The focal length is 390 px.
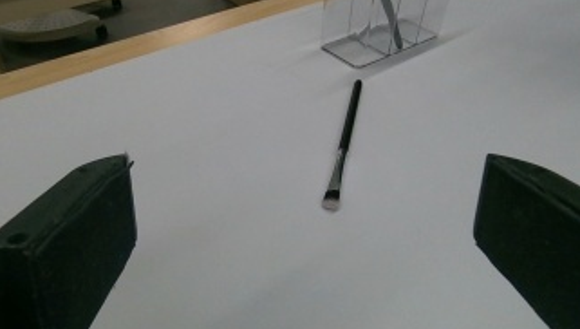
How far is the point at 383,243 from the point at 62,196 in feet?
0.653

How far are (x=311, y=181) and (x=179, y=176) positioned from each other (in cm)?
9.3

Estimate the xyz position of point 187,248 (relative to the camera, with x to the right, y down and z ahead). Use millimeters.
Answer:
(-62, 50, 231)

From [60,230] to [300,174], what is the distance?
223 millimetres

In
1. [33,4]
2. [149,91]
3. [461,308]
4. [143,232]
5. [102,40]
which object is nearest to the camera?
[461,308]

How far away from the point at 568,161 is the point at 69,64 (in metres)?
0.483

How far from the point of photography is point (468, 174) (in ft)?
0.924

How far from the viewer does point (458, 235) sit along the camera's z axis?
0.243m

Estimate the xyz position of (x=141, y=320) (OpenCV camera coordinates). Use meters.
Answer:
(-0.076, 0.080, 0.198)

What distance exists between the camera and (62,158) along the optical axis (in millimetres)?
285

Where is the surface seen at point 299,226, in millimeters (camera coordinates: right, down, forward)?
(5, 38, 245)

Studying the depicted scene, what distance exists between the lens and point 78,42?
1.704 m

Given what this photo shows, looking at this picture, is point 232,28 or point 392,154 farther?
point 232,28

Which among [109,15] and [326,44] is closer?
[326,44]

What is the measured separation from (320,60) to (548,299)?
1.127 feet

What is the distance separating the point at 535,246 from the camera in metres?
0.081

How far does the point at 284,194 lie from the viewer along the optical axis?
0.265m

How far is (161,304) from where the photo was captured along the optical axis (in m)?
0.205

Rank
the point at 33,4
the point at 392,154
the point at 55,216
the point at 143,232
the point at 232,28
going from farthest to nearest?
the point at 33,4 → the point at 232,28 → the point at 392,154 → the point at 143,232 → the point at 55,216

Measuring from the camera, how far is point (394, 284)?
0.717ft

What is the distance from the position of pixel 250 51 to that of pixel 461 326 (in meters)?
0.315

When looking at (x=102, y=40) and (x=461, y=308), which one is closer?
(x=461, y=308)

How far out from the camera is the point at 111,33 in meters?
1.779
